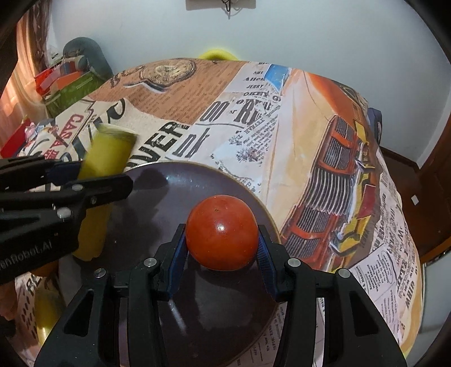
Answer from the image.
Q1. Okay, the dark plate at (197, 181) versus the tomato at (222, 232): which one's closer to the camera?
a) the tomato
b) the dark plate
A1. a) the tomato

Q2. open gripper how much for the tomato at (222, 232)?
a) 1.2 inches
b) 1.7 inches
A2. b) 1.7 inches

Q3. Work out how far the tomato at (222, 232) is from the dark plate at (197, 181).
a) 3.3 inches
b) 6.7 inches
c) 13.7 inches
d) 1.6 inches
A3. a) 3.3 inches

